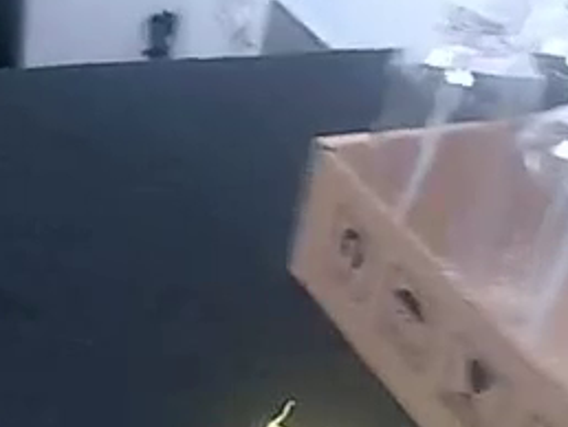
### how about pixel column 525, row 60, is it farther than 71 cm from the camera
no

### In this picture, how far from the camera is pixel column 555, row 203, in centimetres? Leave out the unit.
27

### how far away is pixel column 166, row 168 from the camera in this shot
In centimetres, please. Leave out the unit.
40

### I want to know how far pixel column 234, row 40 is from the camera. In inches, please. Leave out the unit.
64

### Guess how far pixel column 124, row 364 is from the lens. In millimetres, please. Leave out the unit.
300

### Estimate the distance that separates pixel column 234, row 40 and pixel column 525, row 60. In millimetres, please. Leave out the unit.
1356

